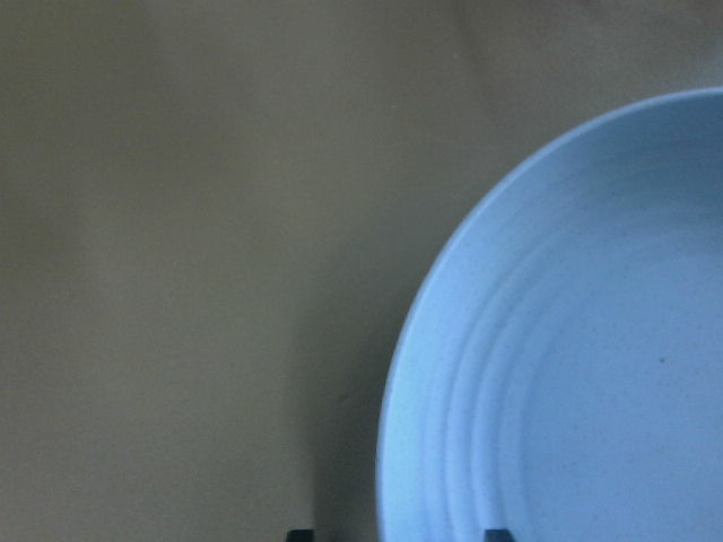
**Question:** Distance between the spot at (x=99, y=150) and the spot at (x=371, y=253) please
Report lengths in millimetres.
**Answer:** Roughly 104 mm

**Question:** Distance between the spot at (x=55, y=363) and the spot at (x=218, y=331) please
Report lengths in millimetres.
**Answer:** Roughly 55 mm

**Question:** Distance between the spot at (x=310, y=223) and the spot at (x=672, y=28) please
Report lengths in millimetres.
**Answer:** Roughly 157 mm

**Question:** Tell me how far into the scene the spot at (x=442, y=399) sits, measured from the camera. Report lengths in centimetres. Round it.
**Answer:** Roughly 16 cm

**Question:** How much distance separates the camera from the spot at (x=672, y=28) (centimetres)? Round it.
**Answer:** Roughly 20 cm

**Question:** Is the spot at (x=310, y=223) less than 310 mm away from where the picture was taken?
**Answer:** Yes

